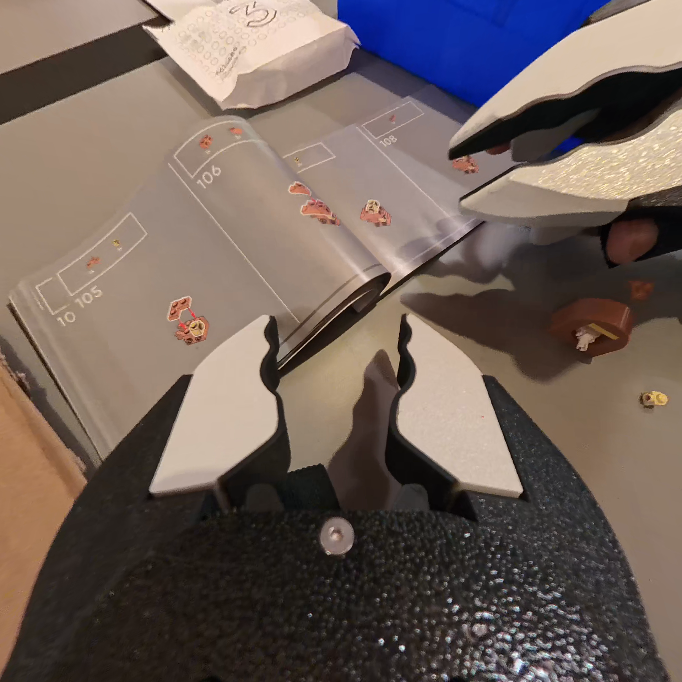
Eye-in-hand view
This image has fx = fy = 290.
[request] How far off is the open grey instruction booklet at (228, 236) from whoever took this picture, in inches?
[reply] 5.7 inches
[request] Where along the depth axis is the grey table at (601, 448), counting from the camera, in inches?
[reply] 6.5 inches
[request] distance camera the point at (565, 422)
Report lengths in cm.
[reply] 16.7 centimetres
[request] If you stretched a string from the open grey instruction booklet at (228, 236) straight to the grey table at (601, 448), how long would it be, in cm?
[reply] 23.6 centimetres
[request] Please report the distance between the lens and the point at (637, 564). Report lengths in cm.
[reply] 14.6 centimetres
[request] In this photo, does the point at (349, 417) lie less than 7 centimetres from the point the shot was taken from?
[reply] no
